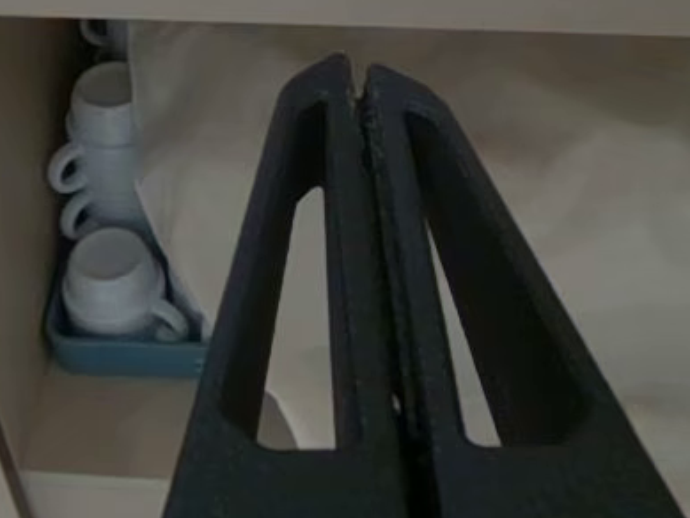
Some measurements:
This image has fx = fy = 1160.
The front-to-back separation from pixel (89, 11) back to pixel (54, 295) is three hundred thirty-nine millimetres.
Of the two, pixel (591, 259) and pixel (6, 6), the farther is pixel (591, 259).
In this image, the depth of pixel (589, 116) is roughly seven hundred twenty-two millimetres.
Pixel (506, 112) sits seven hundred forty-one millimetres from the camera.
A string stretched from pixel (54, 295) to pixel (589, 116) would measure three hundred ninety-six millimetres.
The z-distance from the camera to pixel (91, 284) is eight hundred two millimetres.
